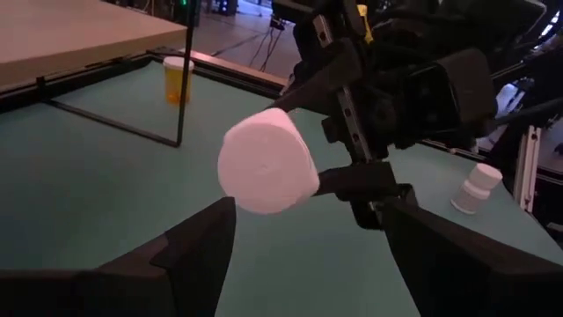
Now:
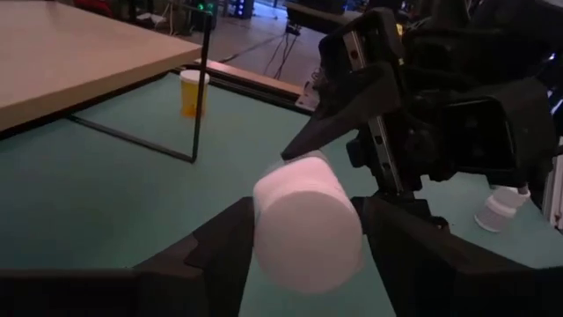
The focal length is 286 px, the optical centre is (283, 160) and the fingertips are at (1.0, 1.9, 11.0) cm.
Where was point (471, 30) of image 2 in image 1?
[436, 15]
